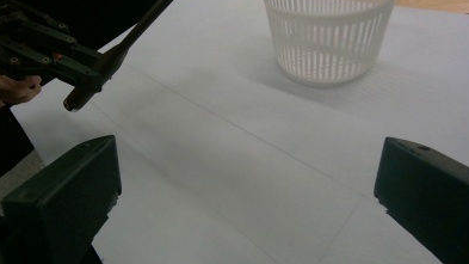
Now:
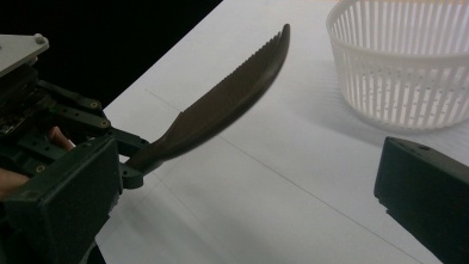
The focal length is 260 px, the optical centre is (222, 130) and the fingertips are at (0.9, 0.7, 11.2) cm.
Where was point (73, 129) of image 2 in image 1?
[41, 45]
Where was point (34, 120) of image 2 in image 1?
[8, 27]
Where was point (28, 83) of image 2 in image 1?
out of view
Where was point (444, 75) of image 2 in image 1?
[351, 38]
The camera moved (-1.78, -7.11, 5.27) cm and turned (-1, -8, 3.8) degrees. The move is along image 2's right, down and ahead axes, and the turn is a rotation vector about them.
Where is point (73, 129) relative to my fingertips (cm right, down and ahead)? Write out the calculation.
In image 1: (41, 45)
Lens distortion: small
With the camera's turn undone = (41, 45) rotated by (1, 8, -3.8) degrees = (85, 57)
Shift in y = 57 − 129 = -72 px
Pixels from centre = 57 − 130 = -73 px
Depth = (focal length × move down − pixels from centre × move ahead) / shift = (260 × (-7.11) − (-73) × 5.27) / (-72) = (-1848.6 − (-384.71)) / (-72) = -1463.89 / (-72) = 20.3 cm
Right of the camera = (x − centre x) × depth / focal length = (73 − 222) × 20.3 / 260 = -11.6 cm
Down from the camera = (y − centre y) × depth / focal length = (129 − 130) × 20.3 / 260 = -0.1 cm
Offset = (right, down, depth) − fingertips = (-11.6, -0.1, 20.3) − (0.9, 0.7, 11.2) = (-12.5, -0.8, 9.1) cm
Would closing now pinch that exact spot? no
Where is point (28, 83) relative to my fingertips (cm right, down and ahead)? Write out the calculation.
In image 1: out of view, so can't triangulate
Estimated depth ≈ 19.4 cm
Right of the camera ≈ -14.7 cm
Down from the camera ≈ -3.6 cm
Offset = (right, down, depth) − fingertips = (-14.7, -3.6, 19.4) − (0.9, 0.7, 11.2) = (-15.6, -4.3, 8.2) cm
Would closing now pinch that exact spot? no
